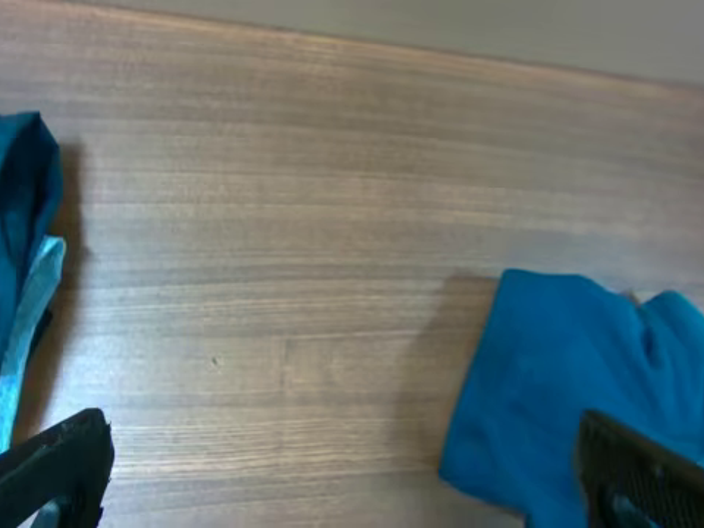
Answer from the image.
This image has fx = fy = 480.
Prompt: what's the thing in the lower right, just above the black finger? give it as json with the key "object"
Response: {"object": "folded blue cloth"}

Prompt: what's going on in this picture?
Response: a wood-grain surface seen from above with blue fabric at the left and right edges and black gripper fingers poking in at the bottom corners.

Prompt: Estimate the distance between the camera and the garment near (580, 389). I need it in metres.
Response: ~0.379 metres

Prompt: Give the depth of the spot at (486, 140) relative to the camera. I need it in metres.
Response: ~0.457 metres

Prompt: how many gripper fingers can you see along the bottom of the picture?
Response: two

